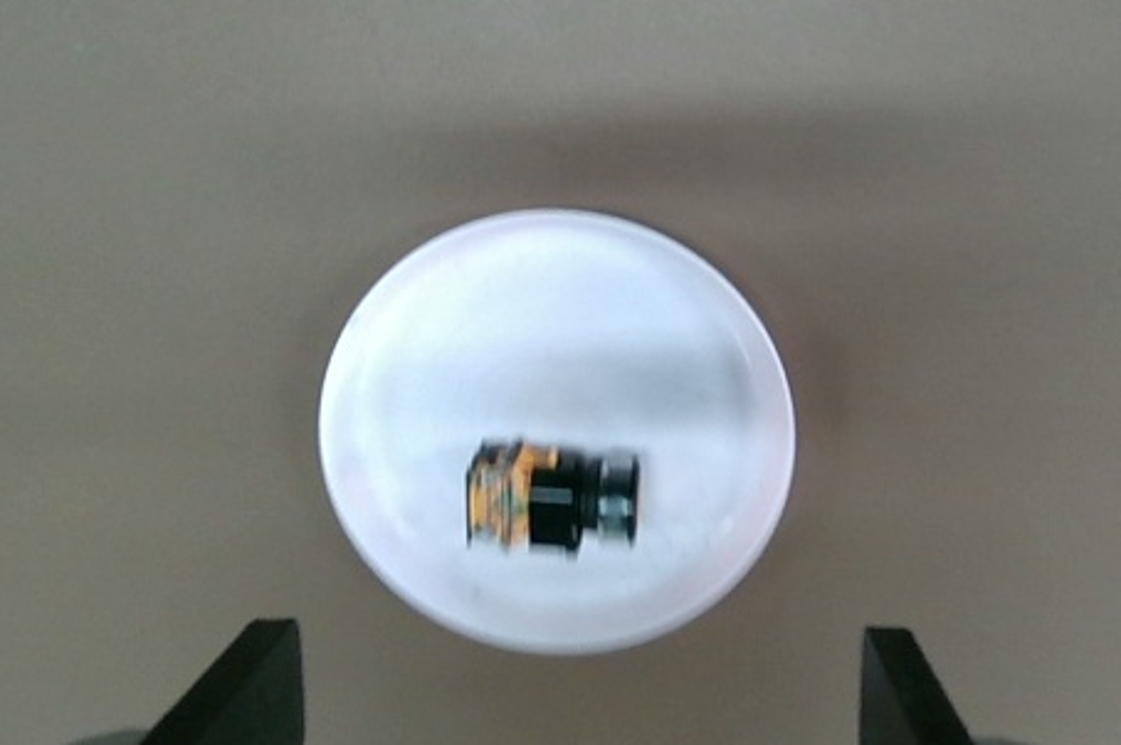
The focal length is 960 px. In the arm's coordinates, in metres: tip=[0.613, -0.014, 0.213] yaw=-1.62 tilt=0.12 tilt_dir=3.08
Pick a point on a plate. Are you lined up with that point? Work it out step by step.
Plate: pixel (571, 312)
Where the gripper would land: (620, 322)
Error right in the picture ≈ -0.019 m
Error up in the picture ≈ 0.005 m
Picture right, in the arm's axes = (cos(yaw), sin(yaw)) = (cos(-1.62), sin(-1.62)) = (-0.049, -0.999)
Picture up, in the arm's axes = (-sin(yaw), cos(yaw)) = (0.999, -0.049)
Move = error right × picture right + error up × picture up = -0.019 × (-0.049, -0.999) + 0.005 × (0.999, -0.049) = (0.006, 0.019) m
New position = tip + move = (0.613, -0.014) + (0.006, 0.019) = (0.619, 0.005) m
Distance to move = √(0.006² + 0.019²) = 0.01992 m
Lined up (within 0.02 m)? 0.01992 < 0.02, so yes
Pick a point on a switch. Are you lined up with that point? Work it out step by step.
Switch: pixel (551, 499)
Where the gripper would land: (620, 322)
Error right in the picture ≈ -0.027 m
Error up in the picture ≈ -0.062 m
Picture right, in the arm's axes = (cos(yaw), sin(yaw)) = (cos(-1.62), sin(-1.62)) = (-0.049, -0.999)
Picture up, in the arm's axes = (-sin(yaw), cos(yaw)) = (0.999, -0.049)
Move = error right × picture right + error up × picture up = -0.027 × (-0.049, -0.999) + (-0.062) × (0.999, -0.049) = (-0.061, 0.030) m
New position = tip + move = (0.613, -0.014) + (-0.061, 0.030) = (0.552, 0.016) m
Distance to move = √((-0.061)² + 0.030²) = 0.068 m
Lined up (within 0.02 m)? 0.068 ≥ 0.02, so no
